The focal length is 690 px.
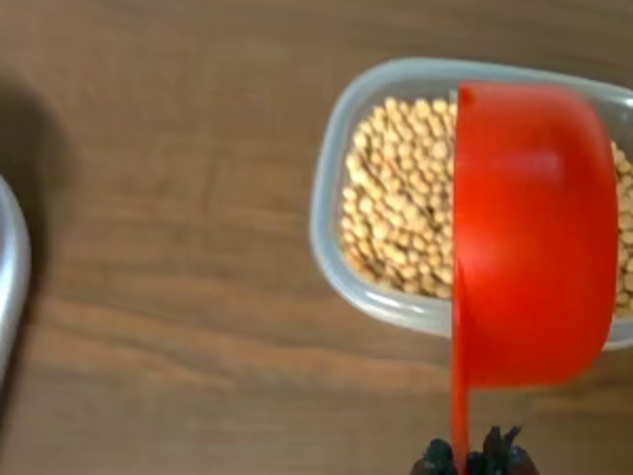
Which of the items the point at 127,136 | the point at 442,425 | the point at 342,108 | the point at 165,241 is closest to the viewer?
the point at 342,108

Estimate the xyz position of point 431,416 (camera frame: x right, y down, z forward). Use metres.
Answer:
(0.054, 0.084, 0.314)

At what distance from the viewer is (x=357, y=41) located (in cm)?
39.1

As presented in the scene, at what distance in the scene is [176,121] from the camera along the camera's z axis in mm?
379

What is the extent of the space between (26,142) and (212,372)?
6.14 inches

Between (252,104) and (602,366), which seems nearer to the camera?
(602,366)

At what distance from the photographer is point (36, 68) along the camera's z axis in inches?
15.67

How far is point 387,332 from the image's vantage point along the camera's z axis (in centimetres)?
33.0

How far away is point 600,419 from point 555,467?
0.032m

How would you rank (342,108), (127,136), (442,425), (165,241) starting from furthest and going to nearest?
(127,136), (165,241), (442,425), (342,108)

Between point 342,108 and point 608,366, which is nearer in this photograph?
point 342,108

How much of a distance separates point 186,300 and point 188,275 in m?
0.013

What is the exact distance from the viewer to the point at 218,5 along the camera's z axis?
40.5cm

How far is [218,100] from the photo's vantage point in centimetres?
38.3

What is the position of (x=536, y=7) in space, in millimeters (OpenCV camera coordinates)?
(131, -137, 393)

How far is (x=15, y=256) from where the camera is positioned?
1.108 ft

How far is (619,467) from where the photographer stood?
0.298 meters

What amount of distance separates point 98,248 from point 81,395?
0.071 metres

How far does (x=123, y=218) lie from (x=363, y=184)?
134 millimetres

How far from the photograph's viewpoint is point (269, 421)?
320 mm

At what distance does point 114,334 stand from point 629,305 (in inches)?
9.25

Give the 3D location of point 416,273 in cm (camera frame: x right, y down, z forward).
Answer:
(4.2, 1.5, 28.1)

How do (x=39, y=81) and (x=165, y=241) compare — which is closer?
(x=165, y=241)
